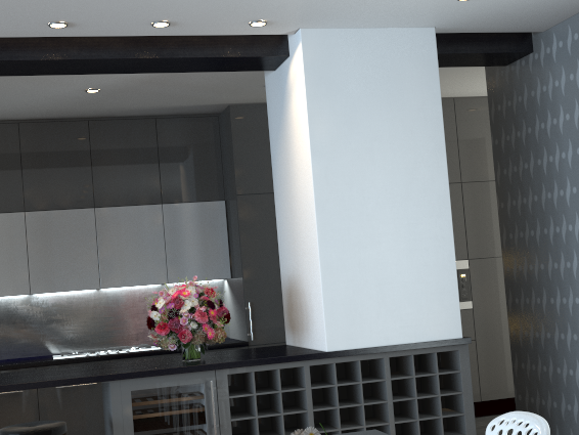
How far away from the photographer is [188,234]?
8.22 metres

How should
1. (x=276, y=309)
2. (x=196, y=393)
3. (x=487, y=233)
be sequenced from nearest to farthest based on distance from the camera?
(x=196, y=393), (x=276, y=309), (x=487, y=233)

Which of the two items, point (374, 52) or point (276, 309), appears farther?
point (276, 309)

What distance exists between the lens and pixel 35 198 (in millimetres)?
7895

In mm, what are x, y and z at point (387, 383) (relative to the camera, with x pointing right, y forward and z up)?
(628, 5815, -1066)

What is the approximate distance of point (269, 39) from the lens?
19.9 ft

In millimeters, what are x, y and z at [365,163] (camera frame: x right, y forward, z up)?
(490, 5864, 348)

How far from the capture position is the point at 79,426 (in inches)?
292

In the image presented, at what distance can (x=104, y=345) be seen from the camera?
8.29m

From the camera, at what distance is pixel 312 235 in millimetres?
5833

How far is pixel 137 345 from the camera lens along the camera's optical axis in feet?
27.5

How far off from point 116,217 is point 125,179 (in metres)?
0.35

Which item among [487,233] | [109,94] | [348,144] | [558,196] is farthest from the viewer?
[487,233]

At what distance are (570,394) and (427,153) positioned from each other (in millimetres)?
2007

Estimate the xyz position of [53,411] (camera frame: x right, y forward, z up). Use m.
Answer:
(-1.94, 7.37, -1.60)

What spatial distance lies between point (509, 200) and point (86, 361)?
3656 millimetres

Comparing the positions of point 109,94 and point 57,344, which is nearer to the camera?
point 109,94

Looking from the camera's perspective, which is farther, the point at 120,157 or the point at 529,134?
the point at 120,157

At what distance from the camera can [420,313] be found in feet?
19.3

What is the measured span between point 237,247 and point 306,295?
6.77 ft

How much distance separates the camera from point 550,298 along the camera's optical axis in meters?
6.53

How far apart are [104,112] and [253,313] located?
85.9 inches

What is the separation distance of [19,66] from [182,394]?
7.58 ft
